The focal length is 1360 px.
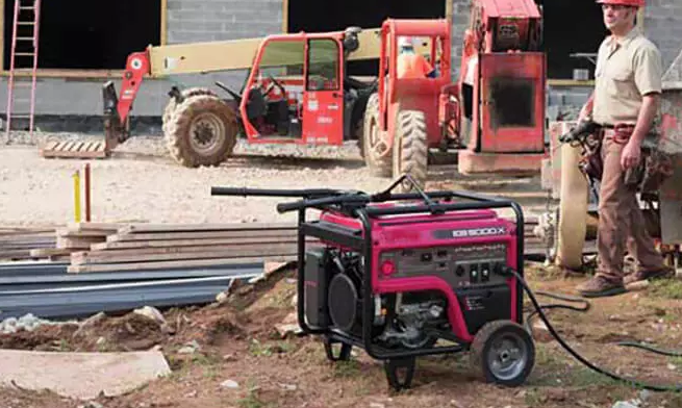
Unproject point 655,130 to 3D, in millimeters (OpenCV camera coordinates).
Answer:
(2108, -492, 9061)

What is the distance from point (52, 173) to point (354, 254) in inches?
450

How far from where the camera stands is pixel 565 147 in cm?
964

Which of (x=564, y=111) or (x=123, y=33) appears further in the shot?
(x=123, y=33)

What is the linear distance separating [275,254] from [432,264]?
3.69 meters

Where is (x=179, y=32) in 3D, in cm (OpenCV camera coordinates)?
(-277, -294, 2331)

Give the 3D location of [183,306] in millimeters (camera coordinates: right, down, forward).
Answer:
(-1014, 662, 8770)

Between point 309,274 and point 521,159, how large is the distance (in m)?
8.15

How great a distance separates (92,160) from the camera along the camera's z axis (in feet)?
63.7

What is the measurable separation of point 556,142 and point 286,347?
12.5ft

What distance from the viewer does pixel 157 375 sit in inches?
272

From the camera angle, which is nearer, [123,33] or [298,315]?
[298,315]

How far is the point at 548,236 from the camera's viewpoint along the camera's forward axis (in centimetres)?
1014

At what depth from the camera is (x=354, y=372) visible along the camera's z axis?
6.93 meters

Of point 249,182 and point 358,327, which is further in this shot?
point 249,182

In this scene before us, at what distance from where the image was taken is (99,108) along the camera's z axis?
2392cm

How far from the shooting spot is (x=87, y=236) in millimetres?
10195

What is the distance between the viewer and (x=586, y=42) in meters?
30.2

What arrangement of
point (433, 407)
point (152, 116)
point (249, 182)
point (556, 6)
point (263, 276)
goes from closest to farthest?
point (433, 407), point (263, 276), point (249, 182), point (152, 116), point (556, 6)

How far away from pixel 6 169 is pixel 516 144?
23.1ft

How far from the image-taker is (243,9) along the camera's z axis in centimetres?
2331

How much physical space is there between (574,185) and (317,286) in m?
3.32

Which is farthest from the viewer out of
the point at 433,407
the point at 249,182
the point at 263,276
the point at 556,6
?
the point at 556,6
